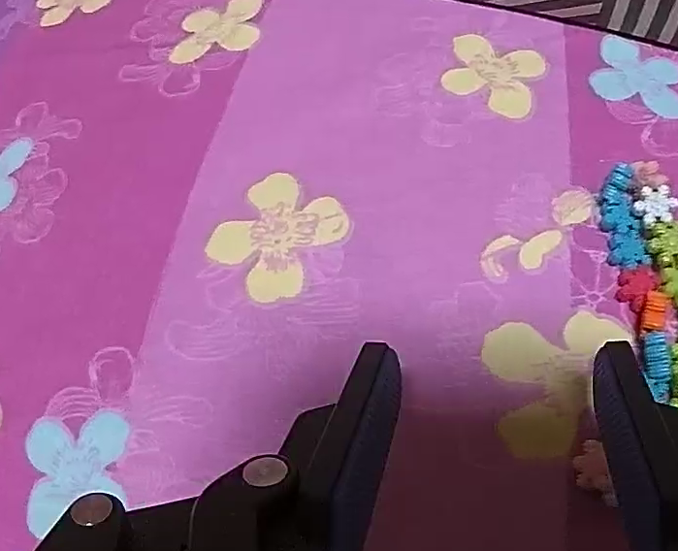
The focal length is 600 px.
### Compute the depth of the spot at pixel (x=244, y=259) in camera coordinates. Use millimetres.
168 mm

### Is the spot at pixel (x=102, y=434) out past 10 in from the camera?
no

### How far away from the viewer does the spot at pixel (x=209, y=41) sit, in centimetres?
21.1 cm

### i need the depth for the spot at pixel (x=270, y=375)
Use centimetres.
15.3 cm

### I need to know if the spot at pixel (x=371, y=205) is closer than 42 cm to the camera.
yes

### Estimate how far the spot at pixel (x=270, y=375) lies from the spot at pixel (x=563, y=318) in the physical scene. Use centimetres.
7.8 cm

